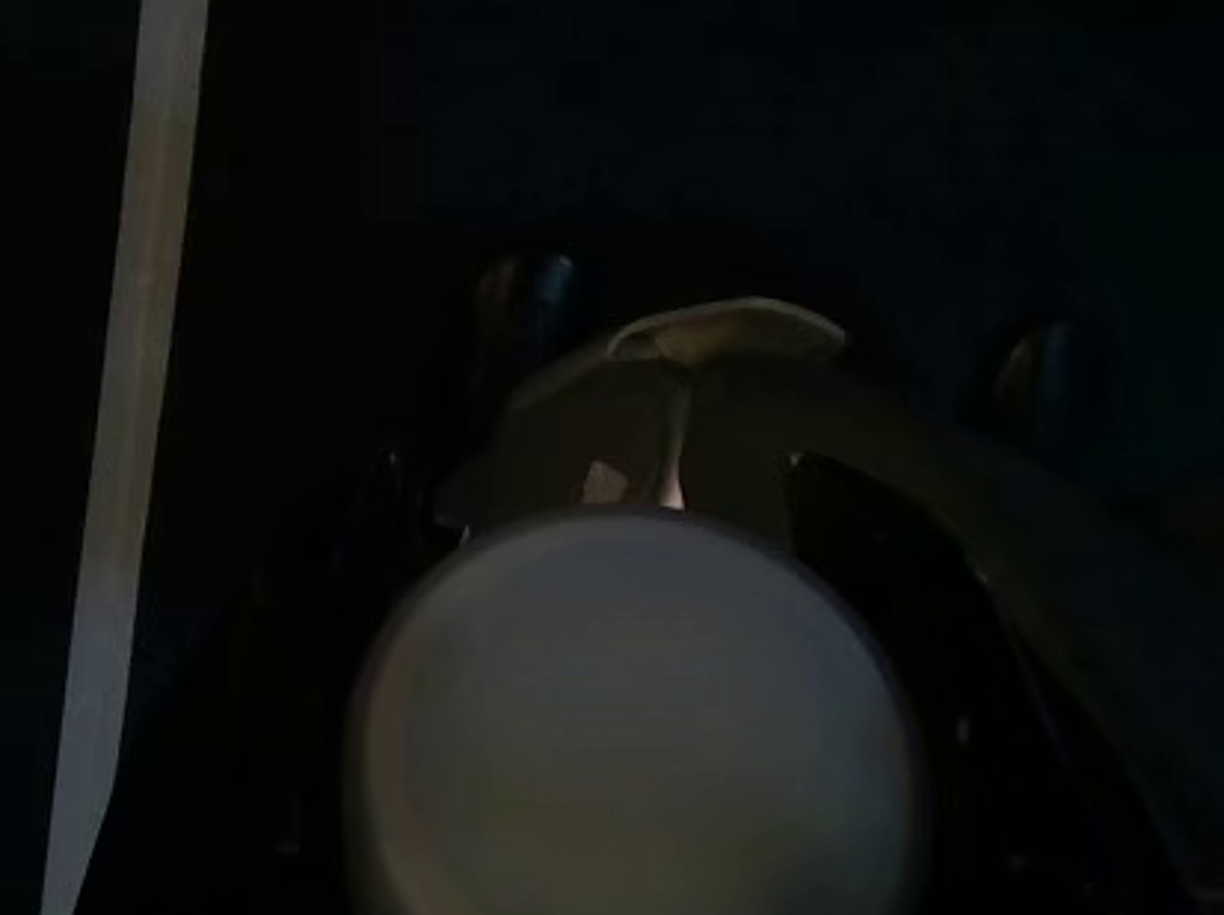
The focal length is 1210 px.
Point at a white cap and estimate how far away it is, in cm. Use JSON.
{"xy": [632, 774], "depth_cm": 7.5}
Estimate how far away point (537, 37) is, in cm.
57.6
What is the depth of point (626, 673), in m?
0.08
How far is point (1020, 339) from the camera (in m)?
0.62
